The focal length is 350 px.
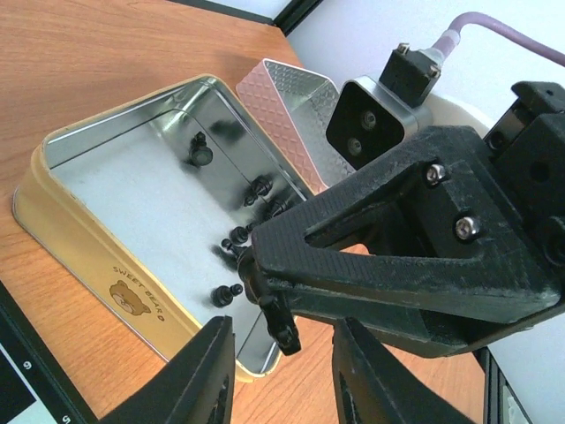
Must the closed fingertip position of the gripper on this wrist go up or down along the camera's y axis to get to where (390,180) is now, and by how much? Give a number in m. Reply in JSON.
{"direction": "up", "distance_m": 0.045}

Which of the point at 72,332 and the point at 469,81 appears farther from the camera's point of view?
the point at 469,81

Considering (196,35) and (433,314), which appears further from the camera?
(196,35)

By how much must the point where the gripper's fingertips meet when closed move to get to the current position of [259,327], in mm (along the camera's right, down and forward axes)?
(-18, 56, 181)

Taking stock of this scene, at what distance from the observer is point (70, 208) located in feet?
0.563

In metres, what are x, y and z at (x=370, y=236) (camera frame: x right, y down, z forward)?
(0.038, 0.010, 0.144)

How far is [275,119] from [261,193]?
0.096 metres

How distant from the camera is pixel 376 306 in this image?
116 mm

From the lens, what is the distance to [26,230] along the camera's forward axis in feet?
0.642

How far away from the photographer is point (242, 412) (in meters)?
0.245

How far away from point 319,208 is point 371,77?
0.305ft

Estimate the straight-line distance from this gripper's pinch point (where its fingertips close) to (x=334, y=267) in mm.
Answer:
24

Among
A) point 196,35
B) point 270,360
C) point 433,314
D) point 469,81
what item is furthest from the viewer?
point 469,81

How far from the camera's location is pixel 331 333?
1.154 ft

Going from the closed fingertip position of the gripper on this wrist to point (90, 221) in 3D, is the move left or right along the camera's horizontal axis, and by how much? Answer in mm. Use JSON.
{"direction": "left", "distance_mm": 96}

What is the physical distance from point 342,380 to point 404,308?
1.63 inches

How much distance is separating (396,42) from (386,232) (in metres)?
0.552

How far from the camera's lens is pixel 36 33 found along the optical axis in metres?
0.257

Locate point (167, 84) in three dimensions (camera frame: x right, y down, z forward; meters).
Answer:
(-0.110, -0.126, 0.336)

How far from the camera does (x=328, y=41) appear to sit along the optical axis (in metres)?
0.632

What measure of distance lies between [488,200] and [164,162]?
0.249 m

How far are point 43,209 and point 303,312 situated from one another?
0.151 meters

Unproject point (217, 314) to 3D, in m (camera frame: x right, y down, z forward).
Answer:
(-0.047, 0.077, 0.264)

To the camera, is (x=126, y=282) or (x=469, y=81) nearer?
(x=126, y=282)

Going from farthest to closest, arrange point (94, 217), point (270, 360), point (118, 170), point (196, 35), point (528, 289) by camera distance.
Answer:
point (196, 35) → point (118, 170) → point (270, 360) → point (94, 217) → point (528, 289)

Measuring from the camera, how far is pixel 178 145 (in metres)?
0.309

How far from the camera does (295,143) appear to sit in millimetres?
372
